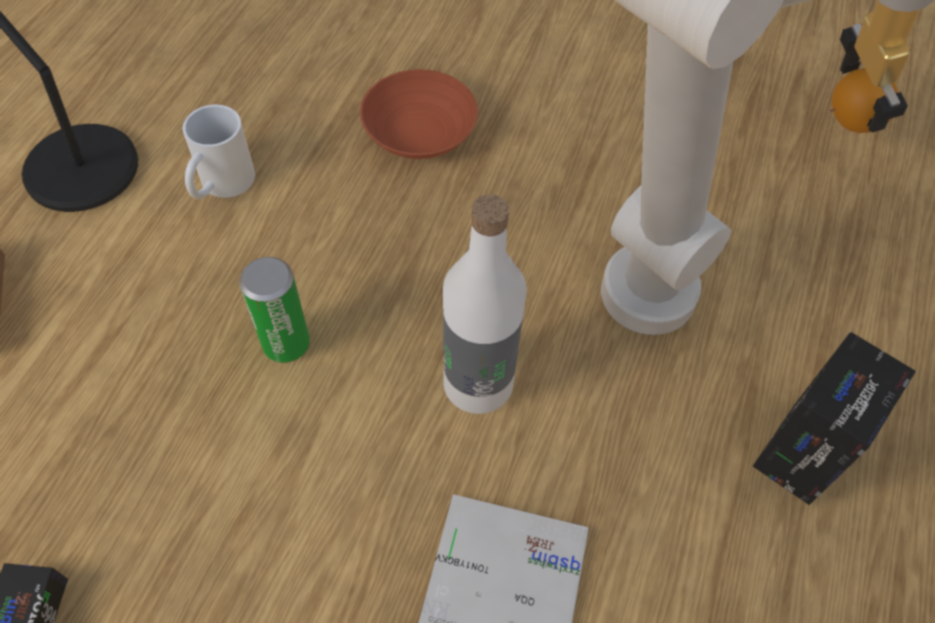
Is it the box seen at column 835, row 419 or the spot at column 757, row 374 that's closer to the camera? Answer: The box seen at column 835, row 419
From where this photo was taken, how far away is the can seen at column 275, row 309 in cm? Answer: 86.7 cm
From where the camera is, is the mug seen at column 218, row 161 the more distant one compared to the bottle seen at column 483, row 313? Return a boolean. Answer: True
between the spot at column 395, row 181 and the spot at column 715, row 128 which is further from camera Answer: The spot at column 395, row 181
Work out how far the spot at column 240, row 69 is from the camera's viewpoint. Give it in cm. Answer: 120.4 cm
